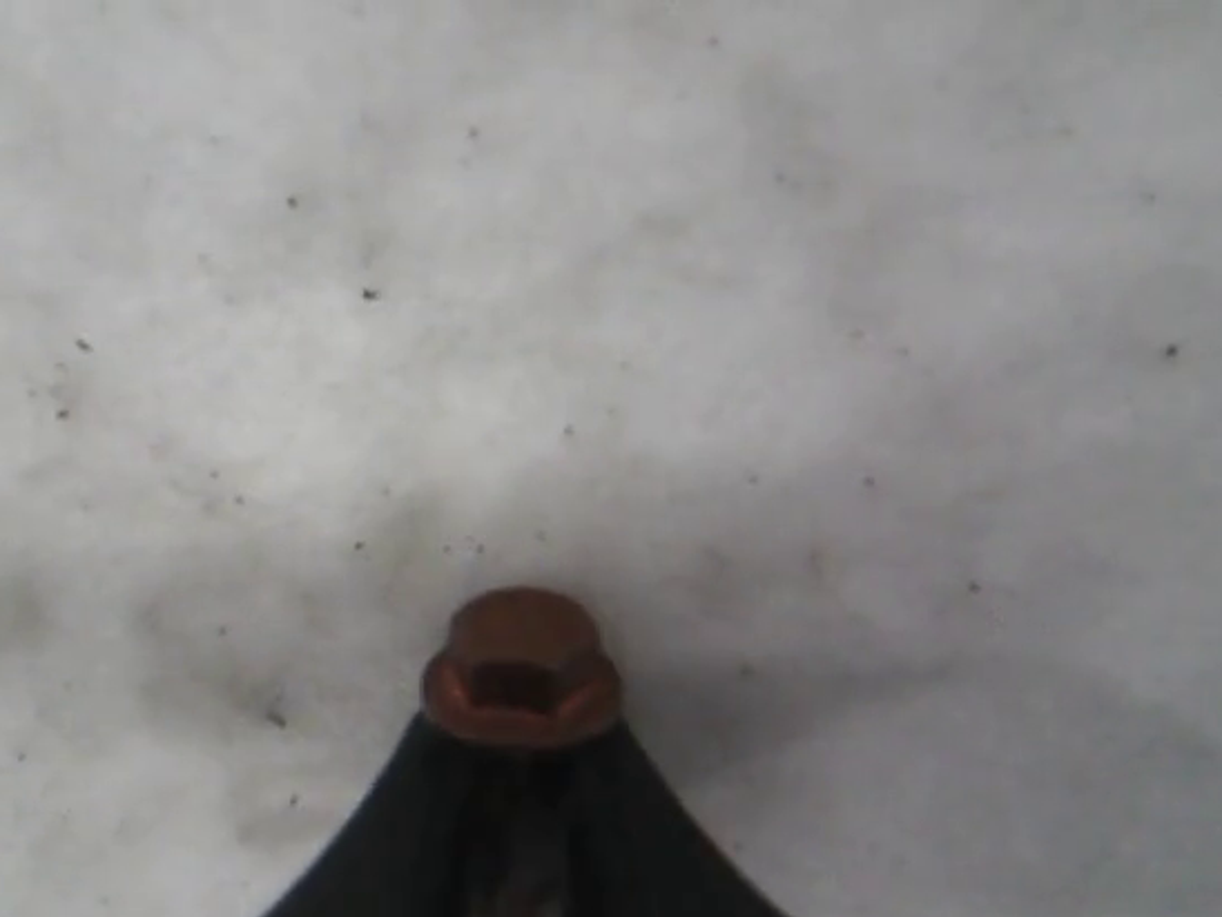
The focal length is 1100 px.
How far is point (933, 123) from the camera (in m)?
0.101
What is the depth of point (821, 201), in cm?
10.4
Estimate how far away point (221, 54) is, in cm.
10.5
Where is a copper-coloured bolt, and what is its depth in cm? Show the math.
Position in the image: (525, 679)
Edges: (427, 668), (614, 668)
Size in pixels = 614 - 427 = 187 px
Actual size ≈ 1.9 cm
Depth = focal length * actual size / size in pixels = 1100 * 1.9 / 187 = 11.2 cm
